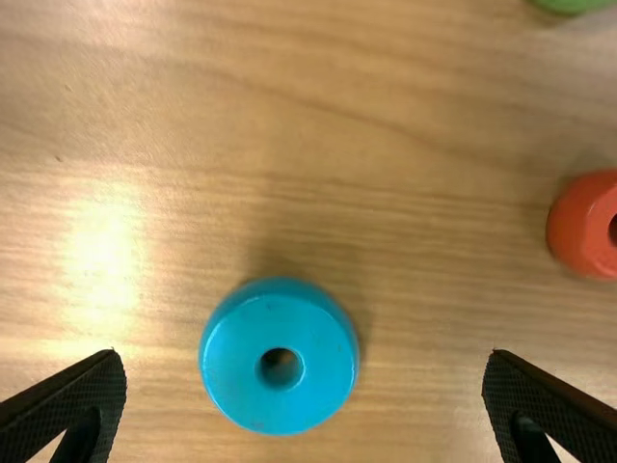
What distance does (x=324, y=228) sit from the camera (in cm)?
15.3

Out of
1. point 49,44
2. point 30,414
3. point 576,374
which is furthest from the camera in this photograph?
point 576,374

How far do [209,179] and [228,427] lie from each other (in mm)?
110

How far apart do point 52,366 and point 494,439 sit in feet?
0.660

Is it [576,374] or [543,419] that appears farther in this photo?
[576,374]

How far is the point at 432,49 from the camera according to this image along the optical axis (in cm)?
14.4

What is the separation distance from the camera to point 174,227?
150mm

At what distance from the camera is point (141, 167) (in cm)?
14.5

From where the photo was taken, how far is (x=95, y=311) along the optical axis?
154mm

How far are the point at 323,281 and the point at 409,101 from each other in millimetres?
80

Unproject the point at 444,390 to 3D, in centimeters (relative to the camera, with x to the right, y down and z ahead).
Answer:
(6.5, 7.1, 16.9)

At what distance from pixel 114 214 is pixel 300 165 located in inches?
3.00

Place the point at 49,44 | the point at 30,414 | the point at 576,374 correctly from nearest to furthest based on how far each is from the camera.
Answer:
the point at 30,414 → the point at 49,44 → the point at 576,374

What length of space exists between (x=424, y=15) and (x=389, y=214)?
7.7cm

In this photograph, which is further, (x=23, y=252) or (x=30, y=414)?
(x=23, y=252)

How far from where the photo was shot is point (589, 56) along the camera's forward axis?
0.147m

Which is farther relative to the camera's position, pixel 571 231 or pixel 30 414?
pixel 571 231

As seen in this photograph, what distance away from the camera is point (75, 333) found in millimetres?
155

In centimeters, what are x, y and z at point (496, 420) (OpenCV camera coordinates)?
(4.6, 4.5, 8.8)

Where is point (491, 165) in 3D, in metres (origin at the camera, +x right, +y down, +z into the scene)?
(0.077, -0.028, 0.153)

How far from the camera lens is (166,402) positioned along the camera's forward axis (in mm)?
162

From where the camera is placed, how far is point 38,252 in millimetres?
149
